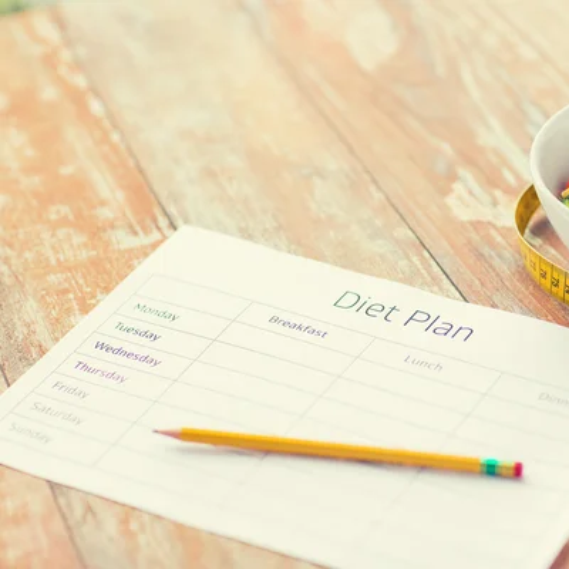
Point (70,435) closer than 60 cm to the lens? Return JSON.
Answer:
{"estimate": false}
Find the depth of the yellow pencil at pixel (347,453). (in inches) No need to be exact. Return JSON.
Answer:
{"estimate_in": 31}
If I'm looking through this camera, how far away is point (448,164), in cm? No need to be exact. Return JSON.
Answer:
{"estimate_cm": 102}
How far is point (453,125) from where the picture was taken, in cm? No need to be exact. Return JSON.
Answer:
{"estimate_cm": 106}
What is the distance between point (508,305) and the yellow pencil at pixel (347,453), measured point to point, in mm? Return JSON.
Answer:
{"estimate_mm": 147}
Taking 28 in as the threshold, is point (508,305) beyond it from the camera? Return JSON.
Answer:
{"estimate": true}
